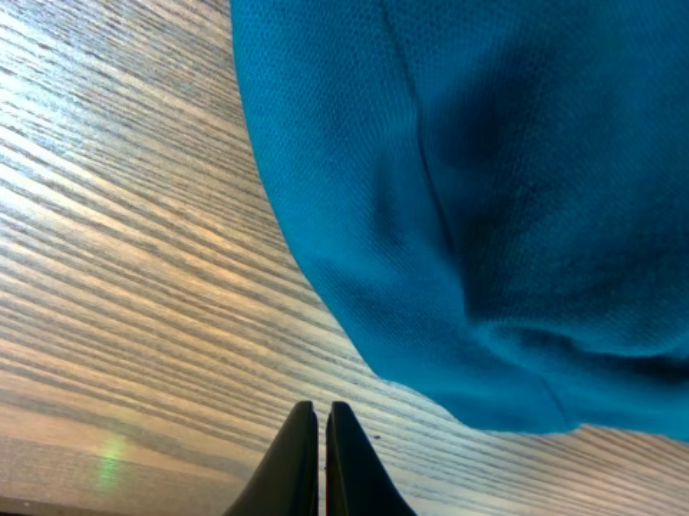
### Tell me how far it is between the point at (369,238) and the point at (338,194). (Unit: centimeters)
1.6 cm

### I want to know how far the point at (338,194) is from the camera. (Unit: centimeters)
11.8 cm

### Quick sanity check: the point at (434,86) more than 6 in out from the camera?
No

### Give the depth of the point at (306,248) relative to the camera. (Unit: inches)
5.1 in

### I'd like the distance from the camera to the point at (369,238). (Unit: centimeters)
12.6 cm

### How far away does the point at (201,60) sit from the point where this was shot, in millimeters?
104 mm

